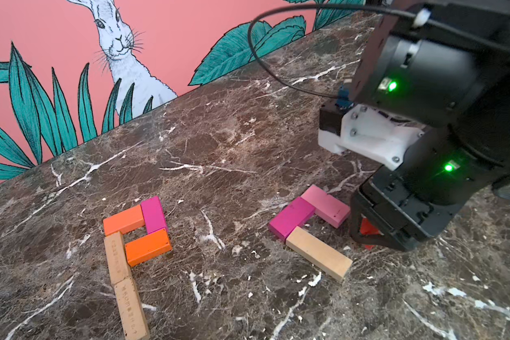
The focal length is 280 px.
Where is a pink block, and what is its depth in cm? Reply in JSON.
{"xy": [298, 212], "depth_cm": 36.9}
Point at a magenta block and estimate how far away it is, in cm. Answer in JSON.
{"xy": [151, 205], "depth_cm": 41.8}
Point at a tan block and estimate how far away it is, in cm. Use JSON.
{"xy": [325, 257], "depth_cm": 32.6}
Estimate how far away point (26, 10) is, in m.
0.44
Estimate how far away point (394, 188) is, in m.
0.24
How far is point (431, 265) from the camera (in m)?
0.32
